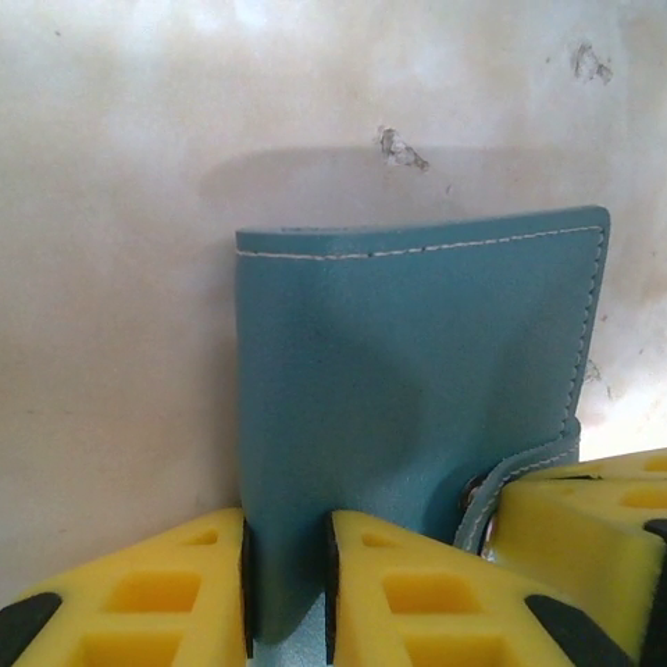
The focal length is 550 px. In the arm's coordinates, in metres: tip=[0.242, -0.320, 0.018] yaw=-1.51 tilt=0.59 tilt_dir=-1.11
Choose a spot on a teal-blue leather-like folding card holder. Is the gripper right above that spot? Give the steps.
Teal-blue leather-like folding card holder: at (413, 357)
Spot straight below the gripper: (292, 537)
Gap right in the picture ~ 0.014 m
Gap up in the picture ~ 0.033 m
Picture right, in the arm's axes = (cos(yaw), sin(yaw)) = (cos(-1.51), sin(-1.51)) = (0.061, -0.998)
Picture up, in the arm's axes = (-sin(yaw), cos(yaw)) = (0.998, 0.061)
Move = gap right * picture right + gap up * picture up = 0.014 * (0.061, -0.998) + 0.033 * (0.998, 0.061) = (0.034, -0.012) m
Goal = tip + move = (0.242, -0.320) + (0.034, -0.012) = (0.276, -0.332) m
Length of the move = sqrt(0.034**2 + (-0.012)**2) = 0.036 m
Lined up (within 0.02 m)? 0.036 >= 0.02, so no
